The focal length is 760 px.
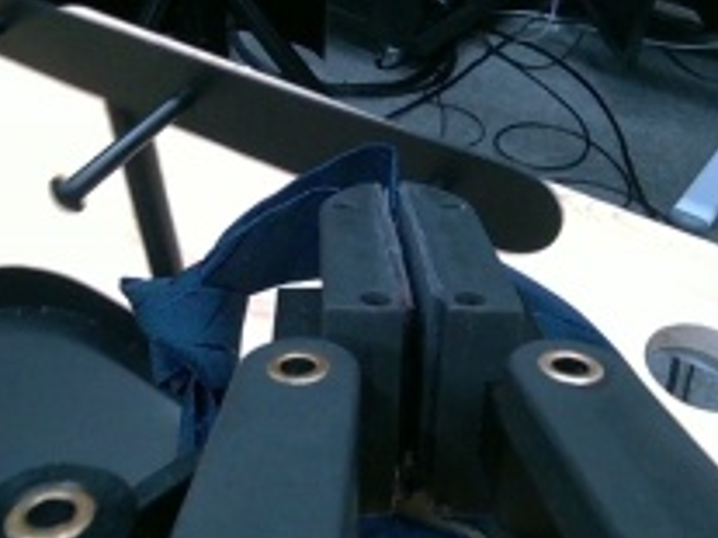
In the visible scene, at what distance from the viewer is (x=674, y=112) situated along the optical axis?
1616mm

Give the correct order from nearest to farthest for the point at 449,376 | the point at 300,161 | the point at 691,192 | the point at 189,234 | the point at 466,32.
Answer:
the point at 449,376 < the point at 300,161 < the point at 189,234 < the point at 691,192 < the point at 466,32

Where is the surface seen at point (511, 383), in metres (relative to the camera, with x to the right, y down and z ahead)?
(0.014, 0.011, 0.072)

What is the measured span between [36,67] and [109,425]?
0.173 meters

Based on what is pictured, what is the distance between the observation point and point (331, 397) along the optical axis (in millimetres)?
69

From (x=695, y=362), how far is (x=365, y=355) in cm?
32.7

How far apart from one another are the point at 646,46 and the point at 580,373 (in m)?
1.936

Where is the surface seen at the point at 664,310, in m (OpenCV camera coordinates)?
(0.148, 0.020, 0.373)

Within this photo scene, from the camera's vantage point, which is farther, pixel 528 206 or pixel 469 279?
pixel 528 206

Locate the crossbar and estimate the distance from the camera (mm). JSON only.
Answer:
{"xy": [168, 67], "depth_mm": 175}

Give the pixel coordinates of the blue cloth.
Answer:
(206, 289)

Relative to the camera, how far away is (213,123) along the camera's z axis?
0.592 feet

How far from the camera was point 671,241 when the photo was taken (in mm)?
408

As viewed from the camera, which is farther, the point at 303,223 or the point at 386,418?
the point at 303,223

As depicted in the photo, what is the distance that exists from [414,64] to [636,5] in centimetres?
48.4

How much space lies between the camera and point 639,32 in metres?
1.461

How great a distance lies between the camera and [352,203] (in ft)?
0.362

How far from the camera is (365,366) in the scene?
3.17 inches

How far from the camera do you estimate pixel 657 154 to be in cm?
151.5
